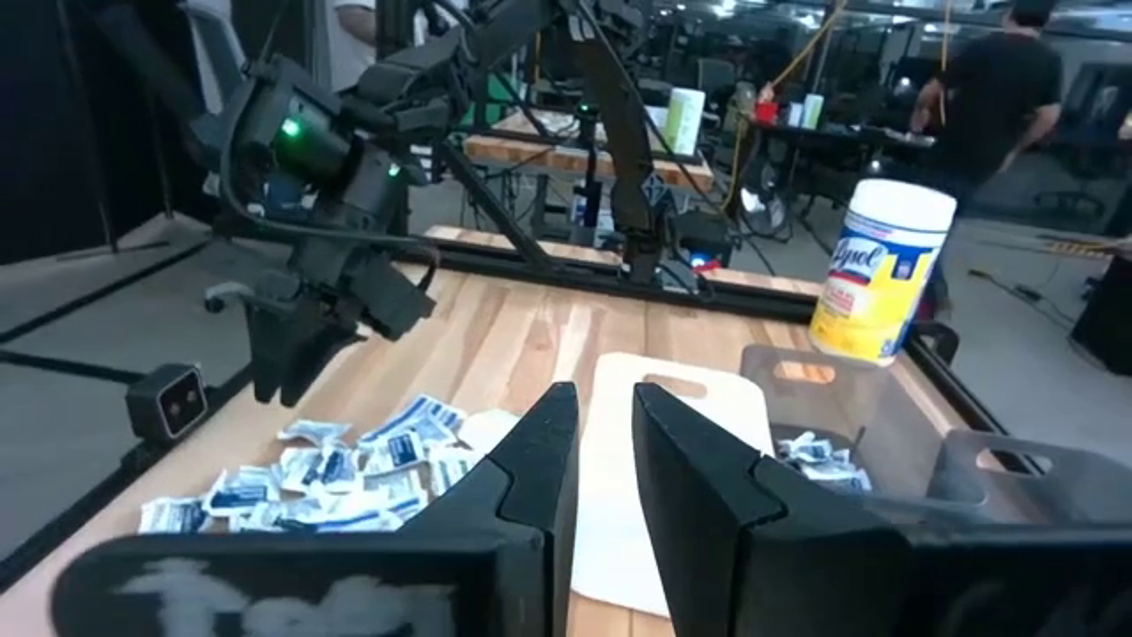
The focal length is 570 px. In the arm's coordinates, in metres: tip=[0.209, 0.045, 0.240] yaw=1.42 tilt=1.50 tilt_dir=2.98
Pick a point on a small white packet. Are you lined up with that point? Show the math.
Small white packet: pixel (170, 514)
Where the gripper would land, going straight down: below the picture
Error right in the picture ≈ -0.264 m
Error up in the picture ≈ 0.204 m
Picture right, in the arm's axes = (cos(yaw), sin(yaw)) = (cos(1.42), sin(1.42)) = (0.150, 0.989)
Picture up, in the arm's axes = (-sin(yaw), cos(yaw)) = (-0.989, 0.150)
Move = error right × picture right + error up × picture up = -0.264 × (0.150, 0.989) + 0.204 × (-0.989, 0.150) = (-0.241, -0.230) m
New position = tip + move = (0.209, 0.045) + (-0.241, -0.230) = (-0.032, -0.185) m
Length of the move = √((-0.241)² + (-0.230)²) = 0.333 m
Lined up (within 0.02 m)? 0.333 ≥ 0.02, so no
